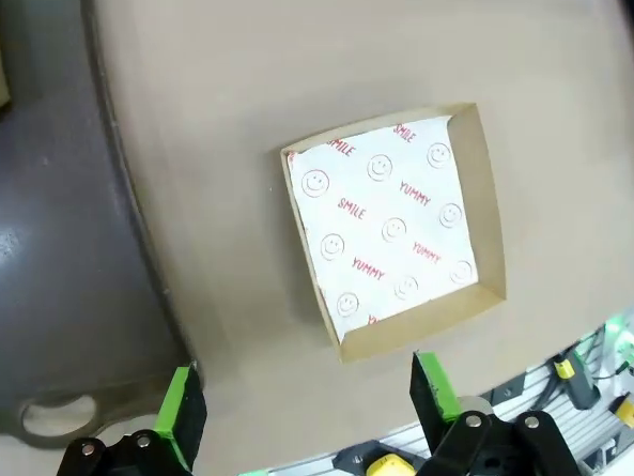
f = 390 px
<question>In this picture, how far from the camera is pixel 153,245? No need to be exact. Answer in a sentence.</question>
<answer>Relative to the camera, pixel 153,245 sits at a depth of 24 cm.</answer>
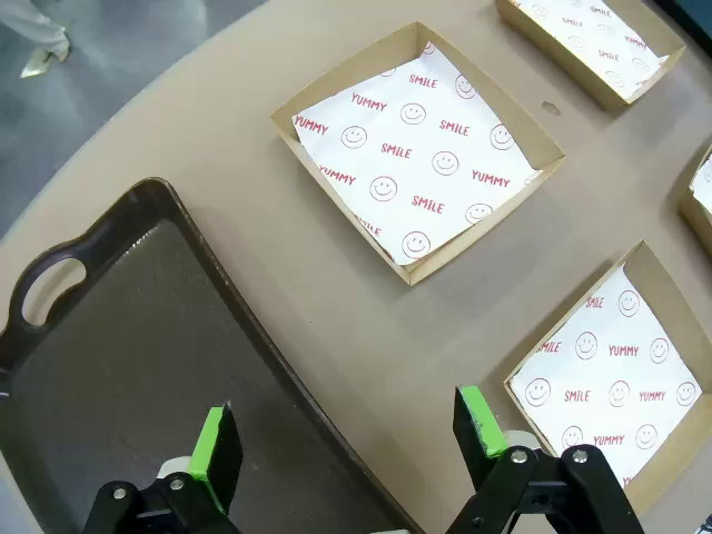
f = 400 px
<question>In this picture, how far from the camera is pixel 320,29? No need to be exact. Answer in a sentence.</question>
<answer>Relative to the camera, pixel 320,29 sits at a depth of 29 cm.</answer>
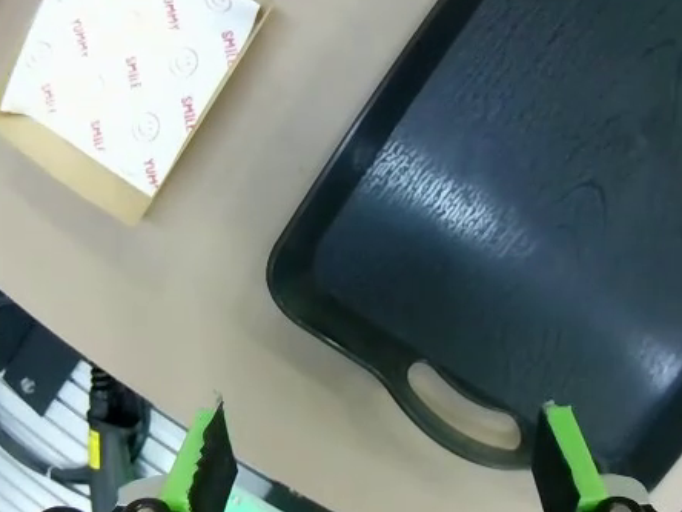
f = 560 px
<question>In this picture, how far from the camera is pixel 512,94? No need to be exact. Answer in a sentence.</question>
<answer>Relative to the camera, pixel 512,94 sits at a depth of 29 cm.</answer>
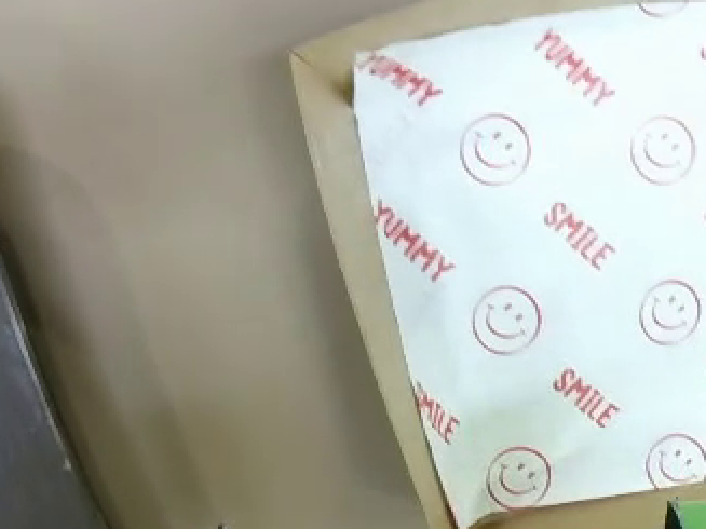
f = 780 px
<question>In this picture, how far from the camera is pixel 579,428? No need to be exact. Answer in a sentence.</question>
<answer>Relative to the camera, pixel 579,428 sits at a depth of 21 cm.</answer>
